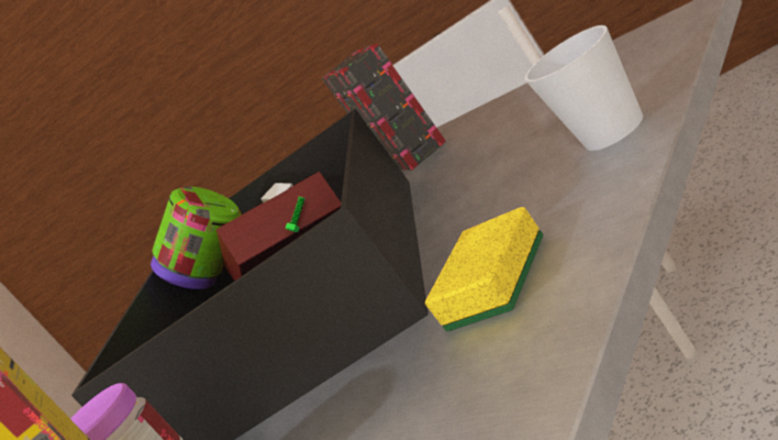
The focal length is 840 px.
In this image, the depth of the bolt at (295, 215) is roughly 92.1 centimetres.
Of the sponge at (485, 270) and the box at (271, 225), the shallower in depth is the sponge.
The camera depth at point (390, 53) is 324.0 centimetres.
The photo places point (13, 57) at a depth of 353.9 centimetres.
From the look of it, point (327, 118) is 341.0 centimetres from the camera.
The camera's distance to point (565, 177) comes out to 78.4 centimetres.
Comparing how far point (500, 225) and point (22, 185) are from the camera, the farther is point (22, 185).
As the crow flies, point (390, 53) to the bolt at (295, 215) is 240.8 centimetres.
